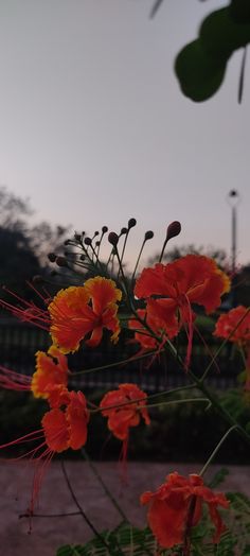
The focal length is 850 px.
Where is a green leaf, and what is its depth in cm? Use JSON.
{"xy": [198, 72], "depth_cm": 38.0}
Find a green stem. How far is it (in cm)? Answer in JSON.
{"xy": [143, 399], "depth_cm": 43.9}
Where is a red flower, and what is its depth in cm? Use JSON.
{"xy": [181, 292], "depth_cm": 45.9}
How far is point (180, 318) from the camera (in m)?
0.465
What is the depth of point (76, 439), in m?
0.456
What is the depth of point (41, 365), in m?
0.491
